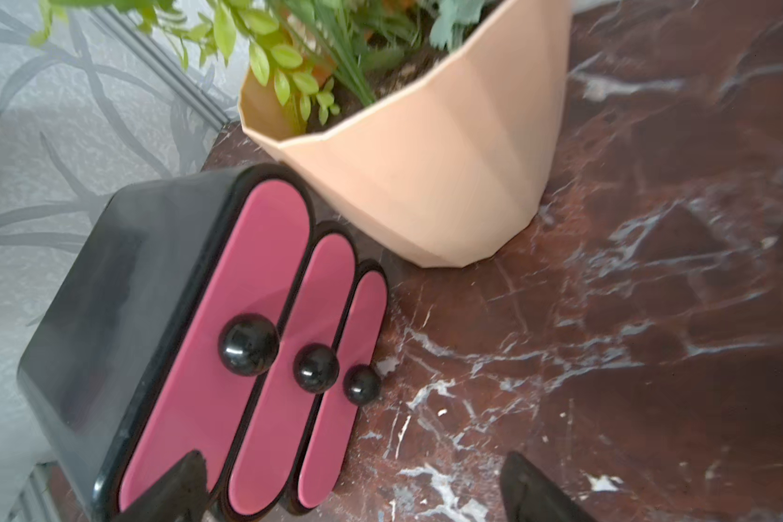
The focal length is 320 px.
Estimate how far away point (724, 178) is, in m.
0.209
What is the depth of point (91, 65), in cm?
55.6
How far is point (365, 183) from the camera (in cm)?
16.7
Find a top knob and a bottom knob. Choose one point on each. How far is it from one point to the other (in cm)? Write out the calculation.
Top knob: at (248, 346), depth: about 15.6 cm
Bottom knob: at (361, 384), depth: about 24.0 cm
Difference across the image: about 7.2 cm
Depth difference = 24.0 - 15.6 = 8.4 cm
Straight-line distance = sqrt(difference across the image^2 + depth difference^2) = sqrt(7.2^2 + 8.4^2) = 11.1 cm
